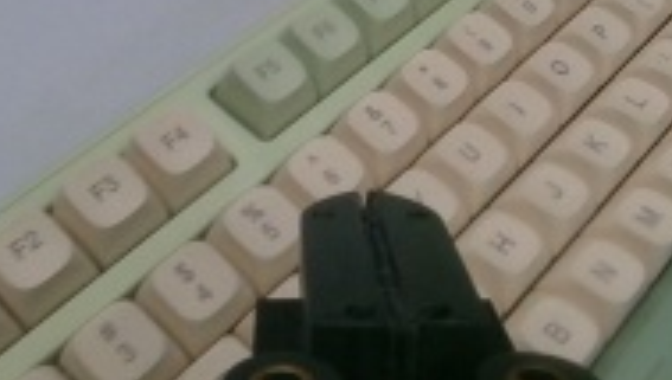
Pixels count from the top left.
> Who's closer to the camera, point x=510, y=271 or point x=638, y=140?
point x=510, y=271
> What is the distance between the camera and the cream letter keys seen at x=524, y=186?
17.3 cm
> Does point x=296, y=278 appear deeper in the image than point x=264, y=33? True or false?
false
> Point x=275, y=168: more than 30 cm from the lens or not? True or false?
false
